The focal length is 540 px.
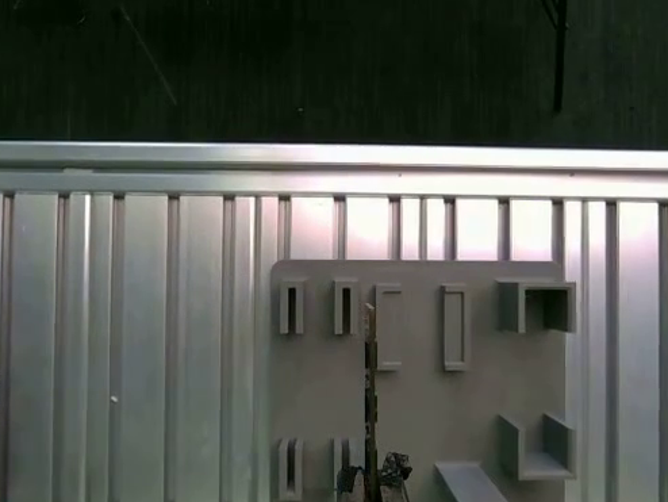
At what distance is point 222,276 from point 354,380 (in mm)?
119

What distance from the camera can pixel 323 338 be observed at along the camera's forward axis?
373 millimetres

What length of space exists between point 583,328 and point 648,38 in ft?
3.774

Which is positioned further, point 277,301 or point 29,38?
point 29,38

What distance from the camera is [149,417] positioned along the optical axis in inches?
14.75

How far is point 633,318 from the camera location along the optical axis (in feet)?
1.262

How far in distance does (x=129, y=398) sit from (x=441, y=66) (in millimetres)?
1054

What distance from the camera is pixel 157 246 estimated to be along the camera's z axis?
0.381 metres

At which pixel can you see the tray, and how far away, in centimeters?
(418, 341), 37.4 centimeters

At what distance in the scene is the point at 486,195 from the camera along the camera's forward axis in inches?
15.28

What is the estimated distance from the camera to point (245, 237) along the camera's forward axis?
38.4 centimetres

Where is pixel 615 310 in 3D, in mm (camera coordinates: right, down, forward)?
(205, 43, 385)

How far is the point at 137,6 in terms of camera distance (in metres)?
1.206

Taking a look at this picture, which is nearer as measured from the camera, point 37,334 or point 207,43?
point 37,334

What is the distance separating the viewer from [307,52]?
1.206 meters

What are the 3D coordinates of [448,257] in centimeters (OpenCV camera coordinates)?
(8.2, 0.5, 38.7)

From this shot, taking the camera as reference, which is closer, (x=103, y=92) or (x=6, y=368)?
(x=6, y=368)

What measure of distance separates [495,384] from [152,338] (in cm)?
24.4

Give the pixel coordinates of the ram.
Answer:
[371,382]
